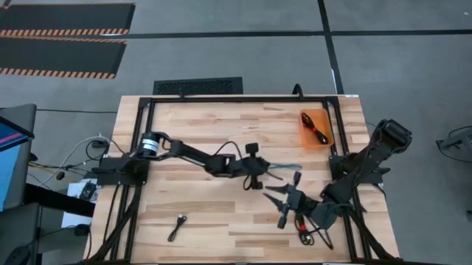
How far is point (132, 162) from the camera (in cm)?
84.2
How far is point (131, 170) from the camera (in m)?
0.90
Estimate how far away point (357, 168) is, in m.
0.67
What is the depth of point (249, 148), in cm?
93.7
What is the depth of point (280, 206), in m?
0.70
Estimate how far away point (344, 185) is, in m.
0.68
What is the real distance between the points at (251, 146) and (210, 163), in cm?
19.8
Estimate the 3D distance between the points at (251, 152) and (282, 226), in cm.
32.6
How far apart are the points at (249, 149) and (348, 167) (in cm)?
38.5
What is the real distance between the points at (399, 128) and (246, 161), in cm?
46.4
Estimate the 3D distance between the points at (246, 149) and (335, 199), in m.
0.39
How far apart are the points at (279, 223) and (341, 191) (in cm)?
20.2
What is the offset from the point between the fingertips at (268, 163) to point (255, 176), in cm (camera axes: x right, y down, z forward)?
-6.1, 4.2, -5.7
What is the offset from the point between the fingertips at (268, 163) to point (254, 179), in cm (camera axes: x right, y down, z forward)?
-6.4, 5.6, -6.2
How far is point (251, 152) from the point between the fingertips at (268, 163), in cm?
11.5
